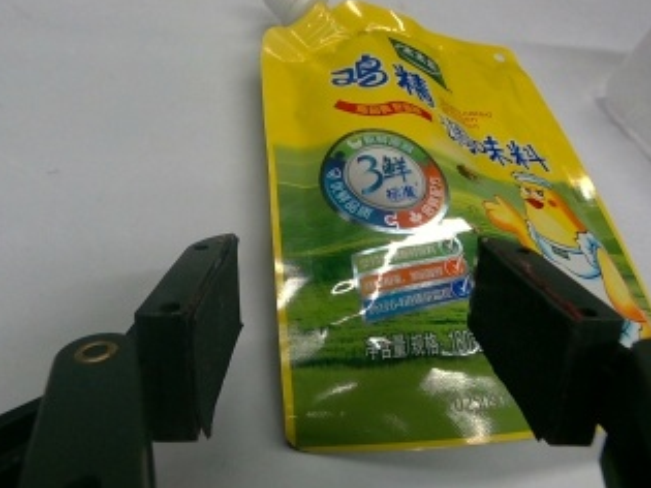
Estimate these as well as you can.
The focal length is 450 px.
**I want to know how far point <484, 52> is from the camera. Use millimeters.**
244 millimeters.

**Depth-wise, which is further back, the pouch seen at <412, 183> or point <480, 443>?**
The pouch seen at <412, 183>.

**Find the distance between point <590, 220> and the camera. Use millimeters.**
181 millimeters.

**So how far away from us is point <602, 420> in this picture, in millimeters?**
71 millimeters.

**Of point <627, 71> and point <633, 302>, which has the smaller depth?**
Point <633, 302>.

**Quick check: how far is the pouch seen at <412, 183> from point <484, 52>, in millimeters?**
141 millimeters.

